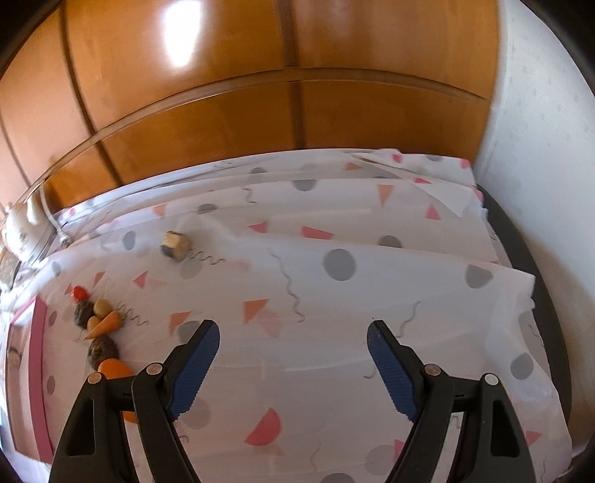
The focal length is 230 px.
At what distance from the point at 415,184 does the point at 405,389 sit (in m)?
0.28

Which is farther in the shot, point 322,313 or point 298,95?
point 298,95

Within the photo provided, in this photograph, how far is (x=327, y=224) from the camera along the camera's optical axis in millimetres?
268

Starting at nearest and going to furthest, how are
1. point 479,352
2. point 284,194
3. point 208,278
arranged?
point 479,352 < point 208,278 < point 284,194

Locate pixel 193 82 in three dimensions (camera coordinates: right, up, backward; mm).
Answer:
(-151, 269, -245)

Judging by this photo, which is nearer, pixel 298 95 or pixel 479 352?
pixel 479 352

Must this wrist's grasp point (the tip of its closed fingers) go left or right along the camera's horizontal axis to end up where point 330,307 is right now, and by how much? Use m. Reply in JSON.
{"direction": "right", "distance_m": 0.034}

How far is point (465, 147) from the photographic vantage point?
32.3cm

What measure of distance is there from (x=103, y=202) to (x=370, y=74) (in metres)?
0.56

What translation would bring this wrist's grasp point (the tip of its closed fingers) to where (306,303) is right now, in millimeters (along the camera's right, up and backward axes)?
(12, -6, -87)

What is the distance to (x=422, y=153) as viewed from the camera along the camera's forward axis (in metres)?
0.35

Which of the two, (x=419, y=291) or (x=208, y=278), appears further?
(x=208, y=278)

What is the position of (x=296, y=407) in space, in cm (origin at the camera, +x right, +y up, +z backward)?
(0.3, -12.1, -15.9)

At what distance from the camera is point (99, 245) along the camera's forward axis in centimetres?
28.7

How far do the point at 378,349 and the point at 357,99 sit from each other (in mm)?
350

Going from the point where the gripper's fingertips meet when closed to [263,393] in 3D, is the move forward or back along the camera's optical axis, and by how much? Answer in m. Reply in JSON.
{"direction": "forward", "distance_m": 0.039}

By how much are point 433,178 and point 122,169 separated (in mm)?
562

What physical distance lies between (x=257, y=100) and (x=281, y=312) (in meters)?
0.30

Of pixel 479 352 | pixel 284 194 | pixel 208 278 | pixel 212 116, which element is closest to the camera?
pixel 479 352

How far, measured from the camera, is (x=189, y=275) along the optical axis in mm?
253

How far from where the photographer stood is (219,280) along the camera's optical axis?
244 mm

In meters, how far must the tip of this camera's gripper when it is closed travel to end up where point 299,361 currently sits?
0.07

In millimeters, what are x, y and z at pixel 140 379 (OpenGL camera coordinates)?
(-55, -43, -61)

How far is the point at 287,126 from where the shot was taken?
32.4cm

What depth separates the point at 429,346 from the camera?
0.17 meters

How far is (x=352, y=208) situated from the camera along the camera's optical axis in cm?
27.3

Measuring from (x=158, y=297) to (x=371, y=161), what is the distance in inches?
14.10
